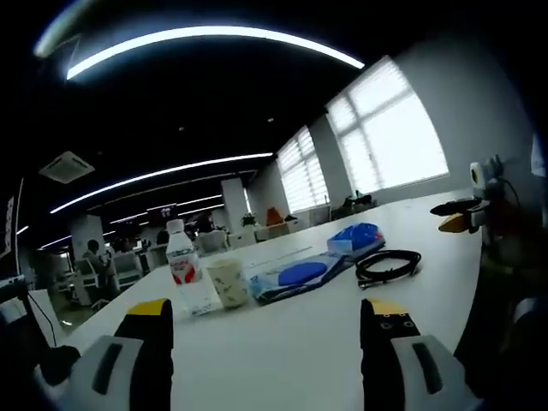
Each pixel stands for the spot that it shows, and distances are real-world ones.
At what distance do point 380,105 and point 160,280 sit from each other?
10.159ft

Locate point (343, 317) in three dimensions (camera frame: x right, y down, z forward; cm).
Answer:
(9.3, 12.8, 19.4)

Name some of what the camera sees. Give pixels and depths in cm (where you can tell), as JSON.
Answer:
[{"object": "flat blue packet", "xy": [291, 277], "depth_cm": 35.7}, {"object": "water bottle", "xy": [182, 276]}, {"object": "paper cup", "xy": [229, 283], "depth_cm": 29.7}]

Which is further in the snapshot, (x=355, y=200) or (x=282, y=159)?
(x=282, y=159)

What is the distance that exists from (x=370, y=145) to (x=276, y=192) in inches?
139.60

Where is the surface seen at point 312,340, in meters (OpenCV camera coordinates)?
(0.047, 0.139, 0.167)

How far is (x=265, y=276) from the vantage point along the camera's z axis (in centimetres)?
38.5

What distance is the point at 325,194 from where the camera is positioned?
368.6cm

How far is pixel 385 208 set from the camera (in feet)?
4.304

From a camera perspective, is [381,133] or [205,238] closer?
[381,133]

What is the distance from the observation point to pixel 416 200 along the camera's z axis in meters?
1.181

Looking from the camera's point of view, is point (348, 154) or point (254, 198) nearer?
point (348, 154)

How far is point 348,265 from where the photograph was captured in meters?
0.377

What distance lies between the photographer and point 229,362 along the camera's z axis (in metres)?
0.149

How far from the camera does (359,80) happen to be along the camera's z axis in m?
2.036

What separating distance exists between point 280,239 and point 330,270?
0.827m

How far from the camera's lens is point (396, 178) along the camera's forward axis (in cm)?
208.3

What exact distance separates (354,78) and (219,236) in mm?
3536
